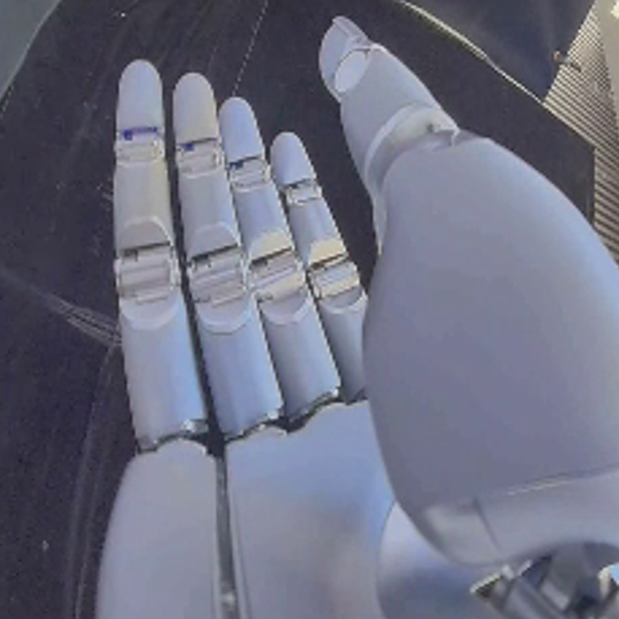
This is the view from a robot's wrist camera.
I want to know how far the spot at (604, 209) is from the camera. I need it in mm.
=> Depth: 1051 mm.
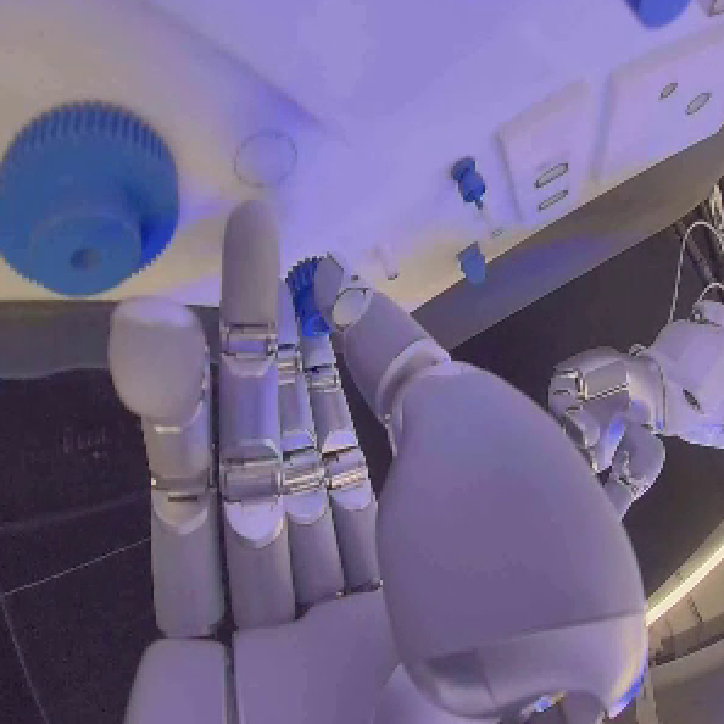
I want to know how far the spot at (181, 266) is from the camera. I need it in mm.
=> Depth: 142 mm.
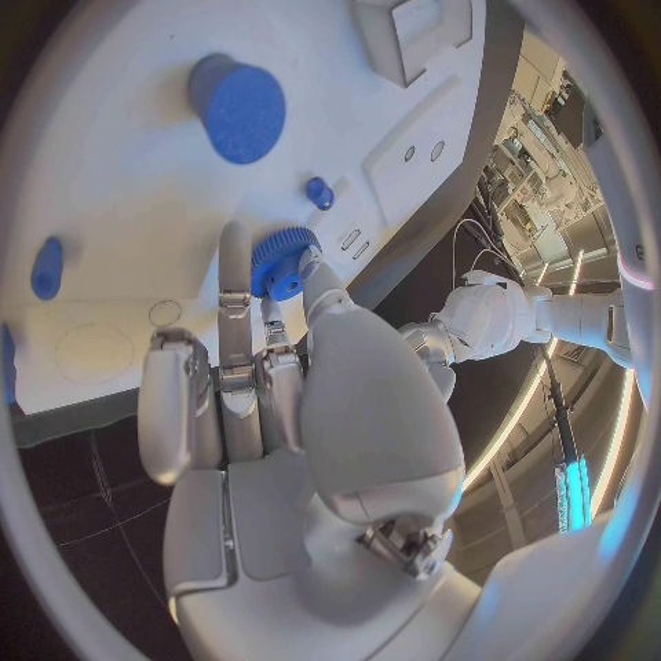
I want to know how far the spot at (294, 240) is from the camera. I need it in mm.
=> Depth: 122 mm.
